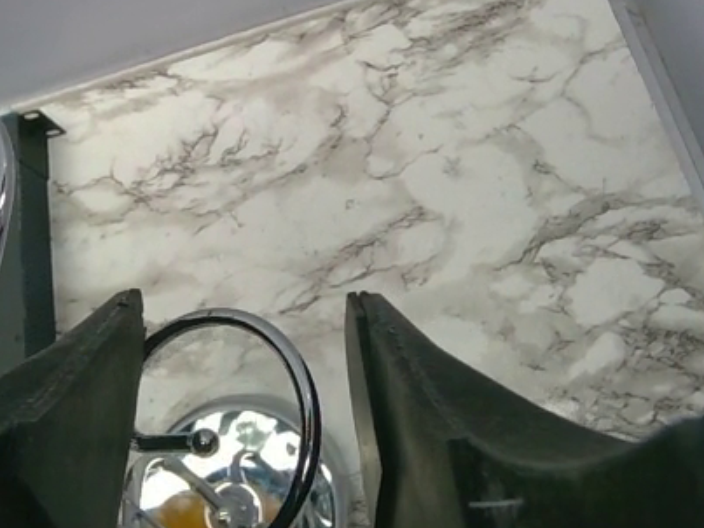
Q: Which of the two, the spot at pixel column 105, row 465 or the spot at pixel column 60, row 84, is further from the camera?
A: The spot at pixel column 60, row 84.
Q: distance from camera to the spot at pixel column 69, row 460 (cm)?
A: ~9 centimeters.
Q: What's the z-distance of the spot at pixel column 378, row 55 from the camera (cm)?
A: ~54 centimeters.
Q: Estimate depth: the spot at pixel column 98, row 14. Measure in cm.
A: ~51 centimeters.
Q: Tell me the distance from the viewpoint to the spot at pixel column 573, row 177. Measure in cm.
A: ~49 centimeters.
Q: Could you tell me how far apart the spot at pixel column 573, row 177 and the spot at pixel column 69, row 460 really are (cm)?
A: ~45 centimeters.
